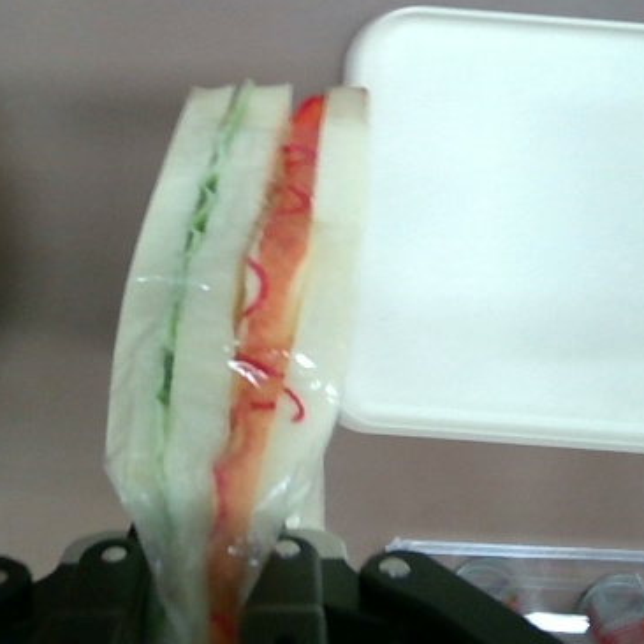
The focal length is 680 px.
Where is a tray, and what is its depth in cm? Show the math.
Position in the image: (586, 222)
Edge pixels: (588, 448), (619, 23)
Apparent size = √((619 - 588)² + (448 - 23)²) = 426 px
Real size ≈ 26.8 cm
Distance from the camera = focal length · real size / apparent size = 680 · 26.8 / 426 = 42.8 cm
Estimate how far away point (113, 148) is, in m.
0.405
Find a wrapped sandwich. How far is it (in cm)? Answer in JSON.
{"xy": [241, 326], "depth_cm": 14.8}
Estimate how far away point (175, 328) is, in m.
0.148
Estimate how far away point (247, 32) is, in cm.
38.3
